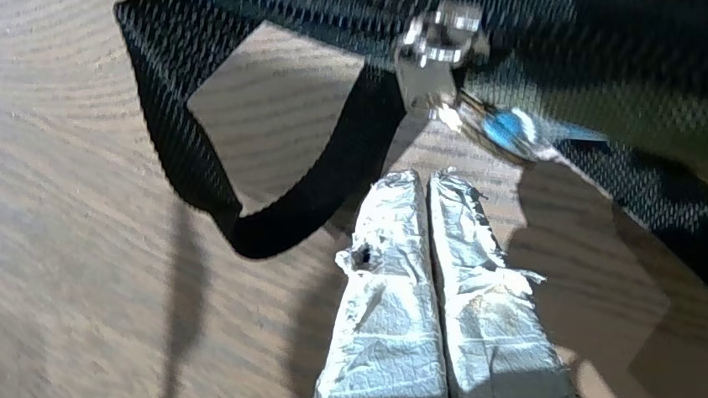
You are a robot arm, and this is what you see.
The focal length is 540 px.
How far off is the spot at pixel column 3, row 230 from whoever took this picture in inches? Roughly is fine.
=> The distance from the camera to the spot at pixel column 3, row 230 is 16 inches.
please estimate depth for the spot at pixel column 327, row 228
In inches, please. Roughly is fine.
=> The estimated depth of the spot at pixel column 327, row 228 from the camera is 11 inches.
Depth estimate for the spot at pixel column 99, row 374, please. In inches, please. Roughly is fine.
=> The distance from the camera to the spot at pixel column 99, row 374 is 15 inches.
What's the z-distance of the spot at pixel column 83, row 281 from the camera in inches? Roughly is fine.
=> The camera sees the spot at pixel column 83, row 281 at a depth of 14 inches.
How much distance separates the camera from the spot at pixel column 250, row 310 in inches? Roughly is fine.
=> The spot at pixel column 250, row 310 sits 12 inches from the camera.
